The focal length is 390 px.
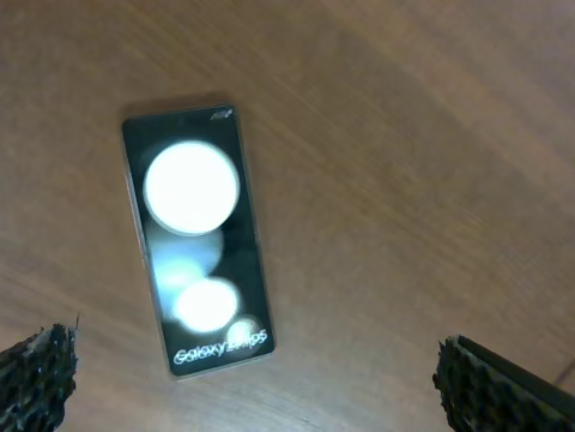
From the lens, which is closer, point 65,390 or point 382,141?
point 65,390

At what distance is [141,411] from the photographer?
24.4 centimetres

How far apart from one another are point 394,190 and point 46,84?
0.235m

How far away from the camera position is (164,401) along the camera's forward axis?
0.248 meters

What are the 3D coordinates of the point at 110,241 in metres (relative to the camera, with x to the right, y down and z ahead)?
(-0.109, 0.016, 0.233)

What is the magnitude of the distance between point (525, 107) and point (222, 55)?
23.8 cm

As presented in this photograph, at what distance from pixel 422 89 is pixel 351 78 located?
0.056 meters

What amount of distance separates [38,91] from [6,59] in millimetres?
24

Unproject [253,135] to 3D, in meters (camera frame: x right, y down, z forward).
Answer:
(-0.023, -0.053, 0.254)

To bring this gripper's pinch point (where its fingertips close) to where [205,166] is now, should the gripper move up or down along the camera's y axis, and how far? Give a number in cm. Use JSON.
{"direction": "up", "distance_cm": 6.5}

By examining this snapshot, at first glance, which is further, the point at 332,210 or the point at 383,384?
the point at 383,384

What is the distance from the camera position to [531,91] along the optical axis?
0.314 metres

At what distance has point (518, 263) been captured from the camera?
0.321 metres

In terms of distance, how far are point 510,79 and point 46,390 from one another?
350mm

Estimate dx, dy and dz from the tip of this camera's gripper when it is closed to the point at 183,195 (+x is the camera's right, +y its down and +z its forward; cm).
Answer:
(-5.7, -4.7, 14.2)

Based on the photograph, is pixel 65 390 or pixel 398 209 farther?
pixel 398 209

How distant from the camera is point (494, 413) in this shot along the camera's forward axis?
8.2cm

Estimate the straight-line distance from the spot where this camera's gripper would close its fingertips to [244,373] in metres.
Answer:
0.184

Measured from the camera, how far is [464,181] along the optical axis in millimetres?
302

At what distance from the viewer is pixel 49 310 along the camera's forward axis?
0.225 meters

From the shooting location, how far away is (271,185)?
0.259 metres

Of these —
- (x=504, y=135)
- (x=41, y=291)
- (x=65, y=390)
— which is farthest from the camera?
(x=504, y=135)

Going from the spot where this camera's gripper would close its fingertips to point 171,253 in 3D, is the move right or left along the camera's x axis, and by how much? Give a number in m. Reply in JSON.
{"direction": "left", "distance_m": 0.065}

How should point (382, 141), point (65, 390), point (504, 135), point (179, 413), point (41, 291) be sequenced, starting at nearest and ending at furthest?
point (65, 390)
point (41, 291)
point (179, 413)
point (382, 141)
point (504, 135)

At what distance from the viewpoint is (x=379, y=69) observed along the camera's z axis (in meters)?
0.277

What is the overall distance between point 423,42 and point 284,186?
0.147 m

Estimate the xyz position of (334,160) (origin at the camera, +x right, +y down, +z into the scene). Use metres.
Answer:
(0.032, -0.038, 0.271)
